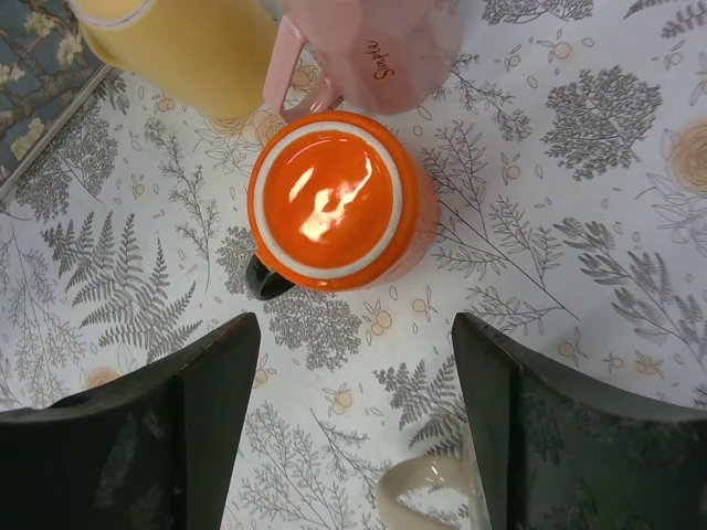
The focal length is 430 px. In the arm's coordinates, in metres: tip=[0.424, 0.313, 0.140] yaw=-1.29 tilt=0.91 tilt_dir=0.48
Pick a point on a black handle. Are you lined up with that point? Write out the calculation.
Black handle: at (266, 284)
Where the gripper would land if lowered vertically: (404, 303)
Offset right in the image ≈ -0.076 m
Offset up in the image ≈ 0.014 m
Image right, in the arm's axes = (cos(yaw), sin(yaw)) = (cos(-1.29), sin(-1.29)) = (0.277, -0.961)
Image up, in the arm's axes = (-sin(yaw), cos(yaw)) = (0.961, 0.277)
Move = offset right · image right + offset up · image up = -0.076 · (0.277, -0.961) + 0.014 · (0.961, 0.277) = (-0.008, 0.077) m
Goal = tip + move = (0.424, 0.313) + (-0.008, 0.077) = (0.416, 0.390) m
Length of the move = √((-0.008)² + 0.077²) = 0.077 m
Lined up (within 0.02 m)? 0.077 ≥ 0.02, so no
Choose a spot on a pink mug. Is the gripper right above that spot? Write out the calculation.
Pink mug: at (383, 52)
Where the gripper would land if lowered vertically: (404, 303)
Offset right in the image ≈ 0.003 m
Offset up in the image ≈ 0.119 m
Image right, in the arm's axes = (cos(yaw), sin(yaw)) = (cos(-1.29), sin(-1.29)) = (0.277, -0.961)
Image up, in the arm's axes = (-sin(yaw), cos(yaw)) = (0.961, 0.277)
Move = offset right · image right + offset up · image up = 0.003 · (0.277, -0.961) + 0.119 · (0.961, 0.277) = (0.115, 0.030) m
Goal = tip + move = (0.424, 0.313) + (0.115, 0.030) = (0.539, 0.343) m
Length of the move = √(0.115² + 0.030²) = 0.119 m
Lined up (within 0.02 m)? 0.119 ≥ 0.02, so no
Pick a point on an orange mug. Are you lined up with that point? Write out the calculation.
Orange mug: at (345, 207)
Where the gripper would land if lowered vertically: (404, 303)
Offset right in the image ≈ -0.014 m
Offset up in the image ≈ 0.049 m
Image right, in the arm's axes = (cos(yaw), sin(yaw)) = (cos(-1.29), sin(-1.29)) = (0.277, -0.961)
Image up, in the arm's axes = (-sin(yaw), cos(yaw)) = (0.961, 0.277)
Move = offset right · image right + offset up · image up = -0.014 · (0.277, -0.961) + 0.049 · (0.961, 0.277) = (0.043, 0.027) m
Goal = tip + move = (0.424, 0.313) + (0.043, 0.027) = (0.467, 0.340) m
Length of the move = √(0.043² + 0.027²) = 0.051 m
Lined up (within 0.02 m)? 0.051 ≥ 0.02, so no
